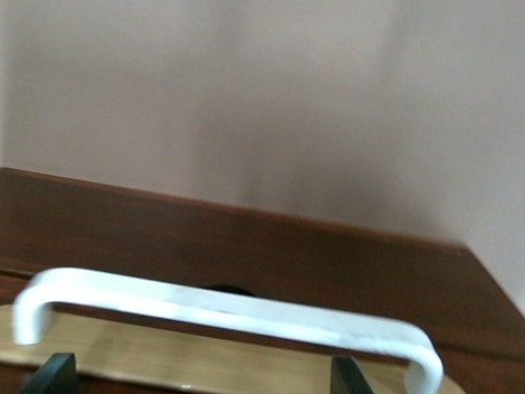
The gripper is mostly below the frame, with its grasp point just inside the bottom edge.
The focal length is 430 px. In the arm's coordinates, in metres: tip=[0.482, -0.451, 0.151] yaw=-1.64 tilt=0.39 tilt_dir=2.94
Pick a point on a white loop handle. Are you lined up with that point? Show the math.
White loop handle: pixel (64, 284)
Where the gripper would land: (204, 370)
Gap right in the picture ≈ -0.050 m
Gap up in the picture ≈ 0.037 m
Picture right, in the arm's axes = (cos(yaw), sin(yaw)) = (cos(-1.64), sin(-1.64)) = (-0.069, -0.998)
Picture up, in the arm's axes = (-sin(yaw), cos(yaw)) = (0.998, -0.069)
Move = gap right · picture right + gap up · picture up = -0.050 · (-0.069, -0.998) + 0.037 · (0.998, -0.069) = (0.040, 0.047) m
Target = tip + move = (0.482, -0.451) + (0.040, 0.047) = (0.522, -0.404) m
Distance to move = √(0.040² + 0.047²) = 0.062 m
Lined up (within 0.02 m)? 0.062 ≥ 0.02, so no
